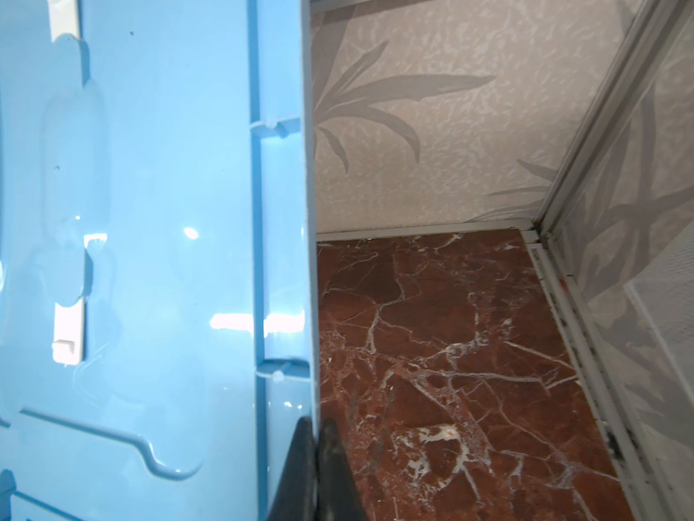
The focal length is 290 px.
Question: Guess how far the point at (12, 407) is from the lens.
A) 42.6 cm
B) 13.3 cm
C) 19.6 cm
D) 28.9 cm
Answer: B) 13.3 cm

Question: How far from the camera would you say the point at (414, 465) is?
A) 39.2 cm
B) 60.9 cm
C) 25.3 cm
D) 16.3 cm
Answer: A) 39.2 cm

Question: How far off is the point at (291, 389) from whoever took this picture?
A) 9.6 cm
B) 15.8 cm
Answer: A) 9.6 cm

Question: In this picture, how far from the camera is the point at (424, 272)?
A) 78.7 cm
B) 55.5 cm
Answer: B) 55.5 cm

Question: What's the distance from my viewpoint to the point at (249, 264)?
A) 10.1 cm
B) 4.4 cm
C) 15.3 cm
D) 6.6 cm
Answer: A) 10.1 cm

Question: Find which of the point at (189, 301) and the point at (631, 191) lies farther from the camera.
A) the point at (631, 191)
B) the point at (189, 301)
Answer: A) the point at (631, 191)

